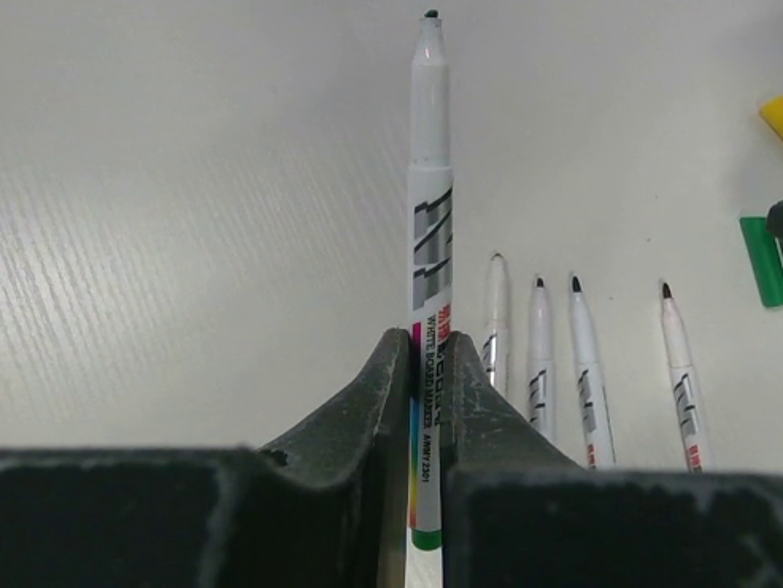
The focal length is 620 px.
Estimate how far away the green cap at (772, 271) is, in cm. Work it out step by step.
Real size ~ 4.1 cm
Opposite edges: (756, 217), (782, 305)
Size in the image = sqrt((782 - 756)**2 + (305 - 217)**2) = 92 px
Depth = focal length * real size / size in the image = 620 * 4.1 / 92 = 27.6 cm
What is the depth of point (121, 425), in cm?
22.1
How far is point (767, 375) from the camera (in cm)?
27.1
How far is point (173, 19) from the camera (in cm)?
24.6
